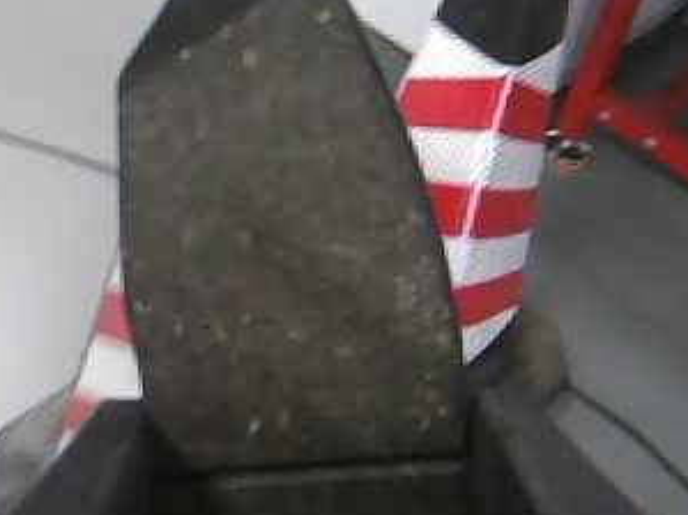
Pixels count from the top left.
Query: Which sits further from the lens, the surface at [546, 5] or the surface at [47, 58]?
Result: The surface at [47, 58]
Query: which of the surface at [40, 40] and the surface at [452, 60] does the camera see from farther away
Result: The surface at [40, 40]
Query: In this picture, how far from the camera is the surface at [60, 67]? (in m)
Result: 1.8 m
